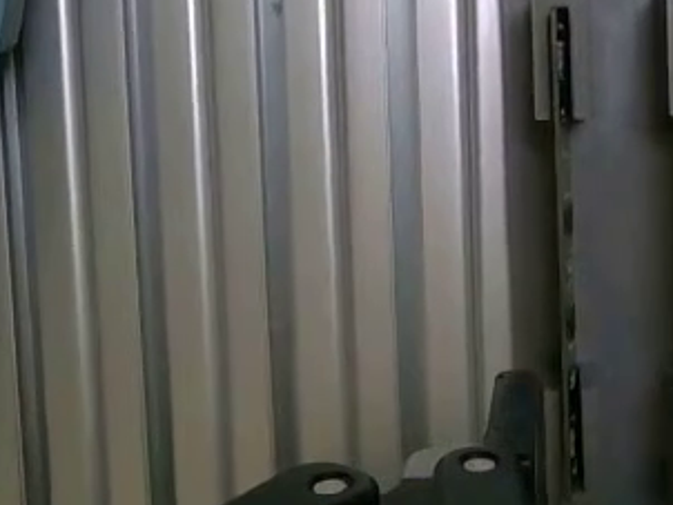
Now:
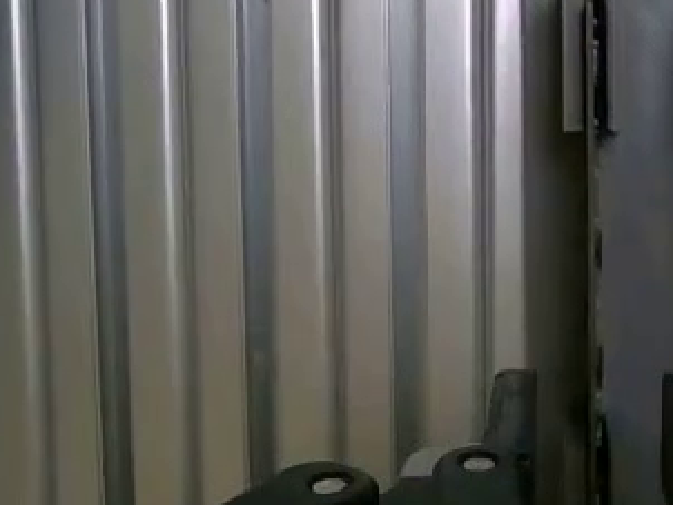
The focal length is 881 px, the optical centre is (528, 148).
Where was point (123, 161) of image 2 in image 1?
[159, 155]
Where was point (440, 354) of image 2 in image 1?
[436, 317]
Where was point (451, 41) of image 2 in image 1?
[440, 45]
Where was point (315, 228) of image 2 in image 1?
[326, 209]
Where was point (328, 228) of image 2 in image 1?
[337, 209]
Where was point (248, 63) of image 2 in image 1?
[265, 68]
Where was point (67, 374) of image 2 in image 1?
[114, 341]
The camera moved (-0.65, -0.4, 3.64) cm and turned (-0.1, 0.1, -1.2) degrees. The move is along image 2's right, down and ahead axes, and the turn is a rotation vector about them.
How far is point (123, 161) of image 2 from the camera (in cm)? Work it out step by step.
In image 1: (159, 155)
Lens distortion: small
With the camera's turn undone = (159, 155) rotated by (0.1, -0.1, 1.2) degrees = (157, 146)
Shift in x = 157 - 123 = 34 px
Pixels from centre = 157 - 528 = -371 px
Depth = (focal length × move right - pixels from centre × move ahead) / shift = (881 × (-0.65) - (-371) × 3.64) / 34 = (-572.65 - (-1350.44)) / 34 = 777.79 / 34 = 22.9 cm
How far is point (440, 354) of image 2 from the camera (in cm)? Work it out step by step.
In image 1: (436, 317)
Lens distortion: small
With the camera's turn undone = (436, 317) rotated by (0.1, -0.1, 1.2) degrees = (431, 313)
Shift in y = 313 - 354 = -41 px
Pixels from centre = 313 - 148 = 165 px
Depth = (focal length × move down - pixels from centre × move ahead) / shift = (881 × (-0.4) - 165 × 3.64) / (-41) = (-352.4 - 600.6) / (-41) = -953 / (-41) = 23.2 cm
